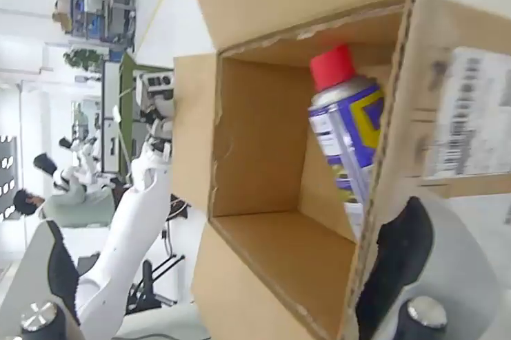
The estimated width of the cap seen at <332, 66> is 34 mm.
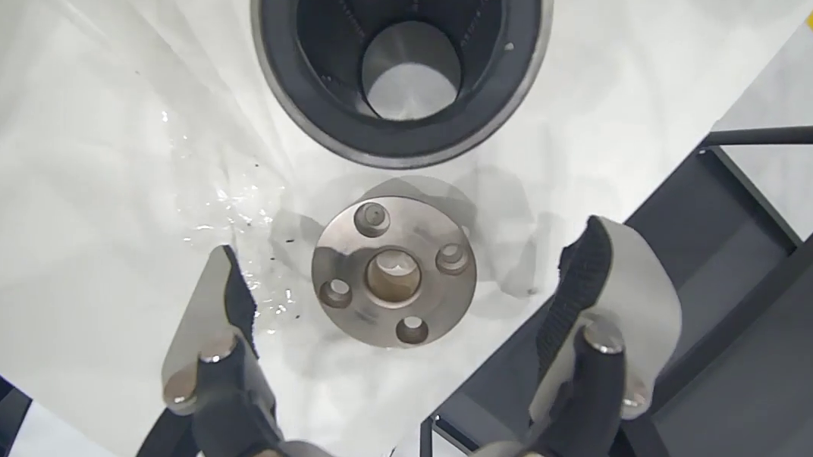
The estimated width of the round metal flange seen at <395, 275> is 55 mm.
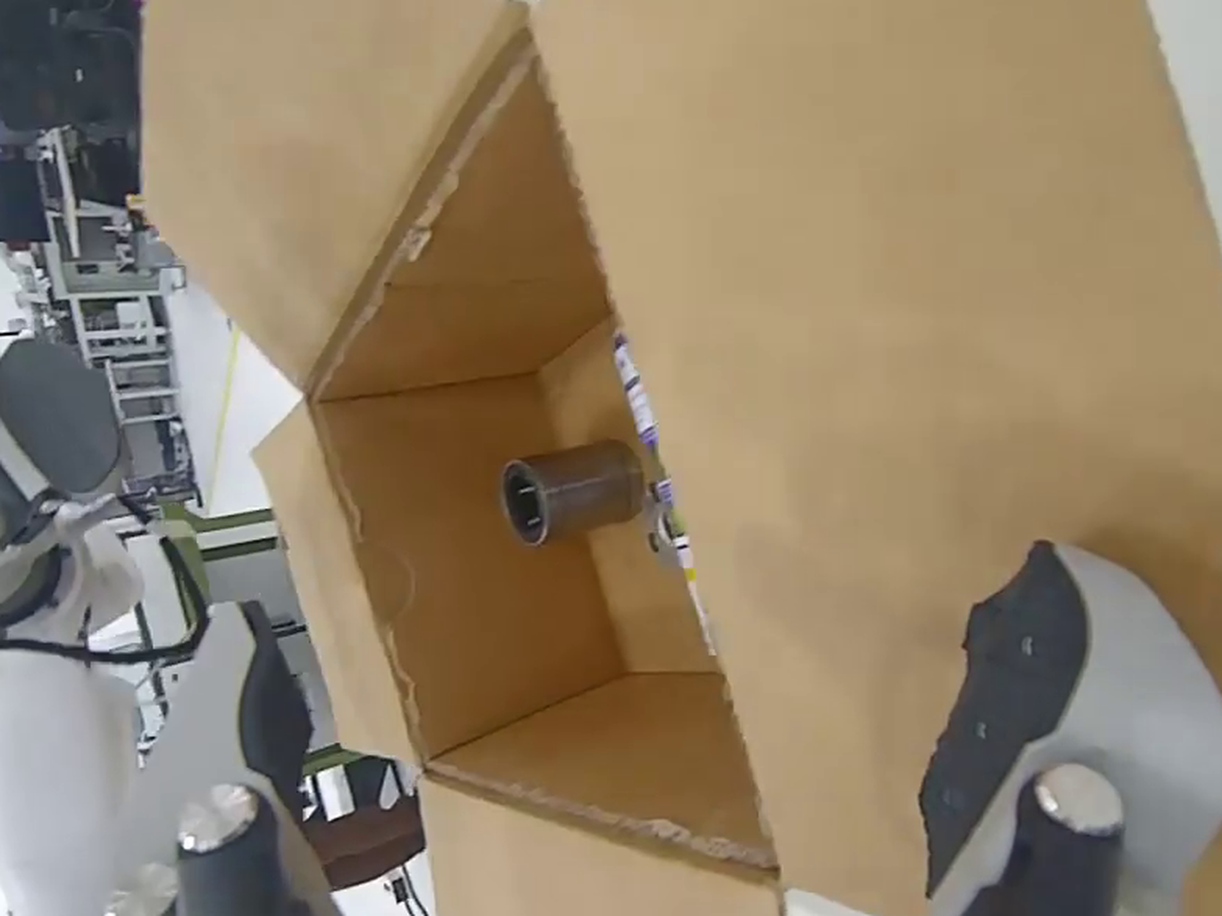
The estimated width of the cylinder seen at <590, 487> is 46 mm.
